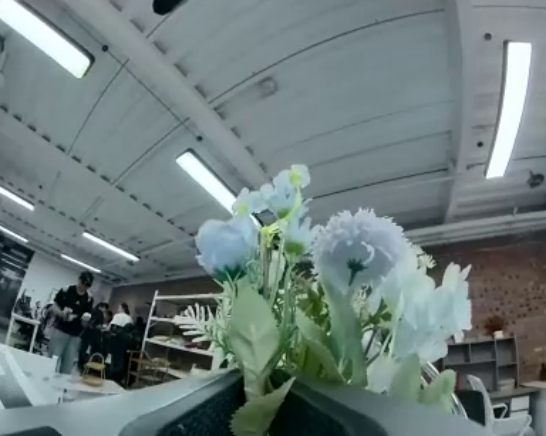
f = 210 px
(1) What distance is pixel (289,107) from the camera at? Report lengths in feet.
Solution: 5.7 ft.
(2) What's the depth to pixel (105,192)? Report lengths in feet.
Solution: 8.9 ft.
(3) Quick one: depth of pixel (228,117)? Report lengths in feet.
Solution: 6.1 ft.
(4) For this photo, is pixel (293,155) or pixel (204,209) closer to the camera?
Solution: Pixel (293,155).
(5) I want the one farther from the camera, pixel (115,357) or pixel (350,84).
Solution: Pixel (115,357).
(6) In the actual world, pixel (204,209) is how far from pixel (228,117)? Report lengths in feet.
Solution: 4.9 ft.
